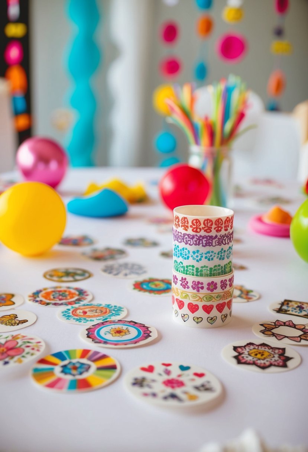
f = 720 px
Query: Need depth of the yellow plastic toy at pixel (x=120, y=190) from the camera. In mm, please. Use a full sentence.
Result: Looking through the camera, the yellow plastic toy at pixel (x=120, y=190) is about 1091 mm away.
Query: How far do you reckon the glass vase at pixel (x=214, y=171) is from the yellow plastic toy at pixel (x=120, y=190) (mm)? Use a full sentence.
Result: Measured in 3D, the distance from the glass vase at pixel (x=214, y=171) to the yellow plastic toy at pixel (x=120, y=190) is 146 mm.
Query: Determine the additional camera distance of the rainbow straw bundle at pixel (x=211, y=130) over pixel (x=7, y=339). In mm, please. Use a full sentence.
Result: The depth of the rainbow straw bundle at pixel (x=211, y=130) exceeds that of pixel (x=7, y=339) by 349 mm.
Query: how far away is the glass vase from the camera in this shot
In mm, please. Use a full sentence.
Result: The distance from the camera to the glass vase is 1057 mm.
Query: is pixel (x=83, y=368) further away than 1000 mm from cam
Write 1 for yes and 0 for no.
Result: 0
